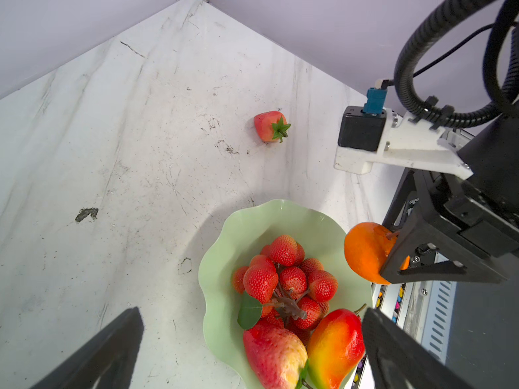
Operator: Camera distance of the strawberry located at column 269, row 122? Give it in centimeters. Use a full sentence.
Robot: From the viewpoint of this photo, the strawberry located at column 269, row 122 is 41.9 cm away.
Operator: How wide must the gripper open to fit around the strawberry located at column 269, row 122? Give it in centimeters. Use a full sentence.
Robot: From the image, the width of the strawberry located at column 269, row 122 is estimated at 6.0 cm.
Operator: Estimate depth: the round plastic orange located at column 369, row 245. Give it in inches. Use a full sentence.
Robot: In this image, the depth of the round plastic orange located at column 369, row 245 is roughly 8.6 in.
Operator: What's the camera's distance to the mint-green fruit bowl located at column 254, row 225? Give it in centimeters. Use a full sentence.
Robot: In camera coordinates, the mint-green fruit bowl located at column 254, row 225 has a depth of 33.1 cm.
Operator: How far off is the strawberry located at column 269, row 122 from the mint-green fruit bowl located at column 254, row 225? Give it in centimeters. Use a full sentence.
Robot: A string stretched from the mint-green fruit bowl located at column 254, row 225 to the strawberry located at column 269, row 122 would measure 19.4 cm.
